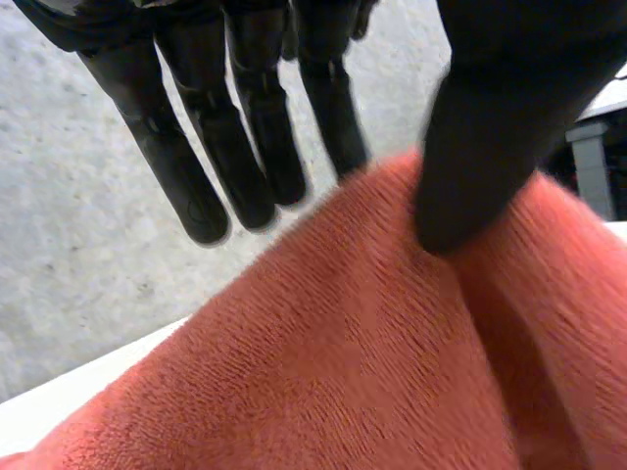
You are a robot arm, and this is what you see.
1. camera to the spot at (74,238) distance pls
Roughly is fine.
Approximately 57 centimeters.
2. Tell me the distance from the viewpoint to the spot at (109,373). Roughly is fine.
Depth: 49 centimeters.
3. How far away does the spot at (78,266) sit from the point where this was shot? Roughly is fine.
Its depth is about 57 centimeters.
